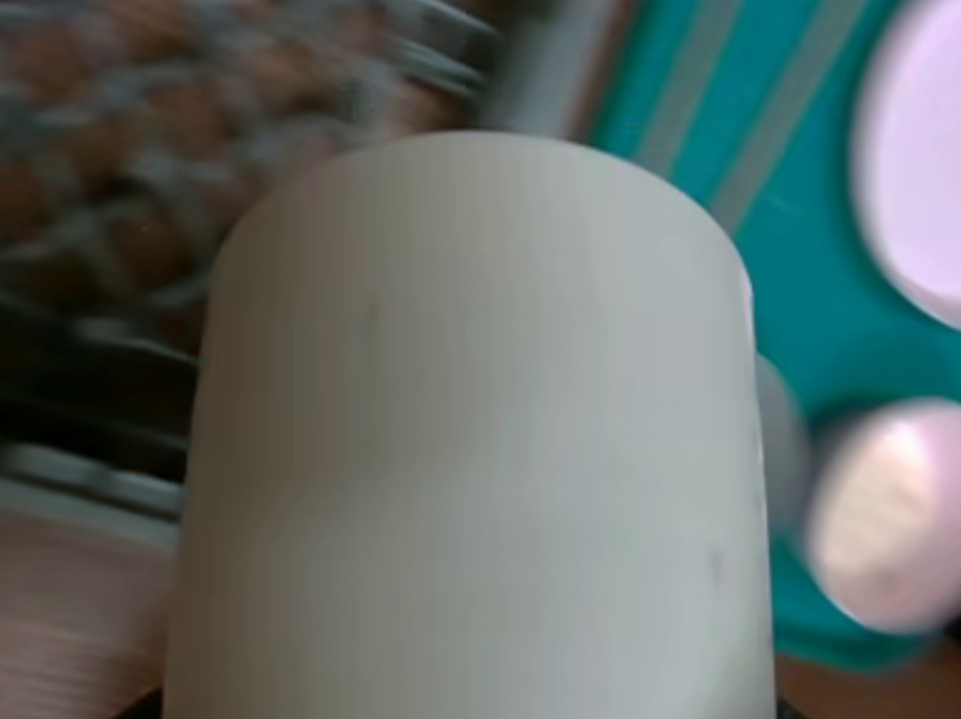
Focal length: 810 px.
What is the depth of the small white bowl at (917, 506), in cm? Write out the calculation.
True span ≈ 12.7 cm
Edges: (876, 627), (951, 403)
Apparent span = √((951 − 876)² + (627 − 403)²) = 236 px
Distance = focal length × true span / apparent span = 810 × 12.7 / 236 = 43.6 cm
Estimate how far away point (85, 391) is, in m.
0.33
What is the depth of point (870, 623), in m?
0.43
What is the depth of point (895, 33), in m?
0.37
